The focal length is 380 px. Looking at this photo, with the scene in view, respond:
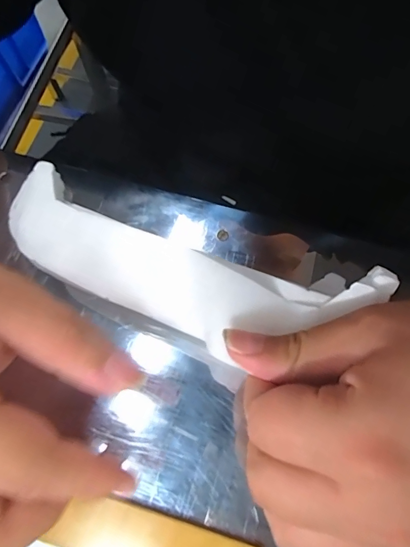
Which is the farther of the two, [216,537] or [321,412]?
[216,537]

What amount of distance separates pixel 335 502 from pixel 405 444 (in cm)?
3.2

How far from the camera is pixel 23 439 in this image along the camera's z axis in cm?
13.5

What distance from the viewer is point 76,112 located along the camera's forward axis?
1407 millimetres

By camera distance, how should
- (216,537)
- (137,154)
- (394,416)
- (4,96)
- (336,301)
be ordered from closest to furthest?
1. (394,416)
2. (336,301)
3. (216,537)
4. (137,154)
5. (4,96)

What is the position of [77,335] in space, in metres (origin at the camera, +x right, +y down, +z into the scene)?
(-0.050, 0.024, 0.151)

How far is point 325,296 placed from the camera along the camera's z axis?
176 millimetres

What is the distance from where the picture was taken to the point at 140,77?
35.4 cm

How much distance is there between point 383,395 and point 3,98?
2.318 feet

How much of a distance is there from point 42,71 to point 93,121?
303mm

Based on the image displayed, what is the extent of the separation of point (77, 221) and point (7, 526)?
0.142 meters

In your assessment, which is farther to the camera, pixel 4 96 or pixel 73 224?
pixel 4 96

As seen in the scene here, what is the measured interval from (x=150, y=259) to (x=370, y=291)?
0.351 ft

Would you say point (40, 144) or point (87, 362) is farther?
point (40, 144)

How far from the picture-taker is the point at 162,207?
26.4cm

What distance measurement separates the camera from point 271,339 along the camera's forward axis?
0.526ft

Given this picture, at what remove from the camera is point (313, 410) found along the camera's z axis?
0.418ft

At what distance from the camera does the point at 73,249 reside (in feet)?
0.691

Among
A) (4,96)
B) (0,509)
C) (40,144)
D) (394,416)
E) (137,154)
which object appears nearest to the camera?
(394,416)

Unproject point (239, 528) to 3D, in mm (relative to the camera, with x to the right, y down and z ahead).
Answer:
(18, 130, 197)

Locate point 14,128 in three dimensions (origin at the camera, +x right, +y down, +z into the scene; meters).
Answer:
(-0.316, -0.240, 0.646)

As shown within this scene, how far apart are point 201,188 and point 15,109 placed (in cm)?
43.6

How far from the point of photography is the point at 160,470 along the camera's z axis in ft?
0.678
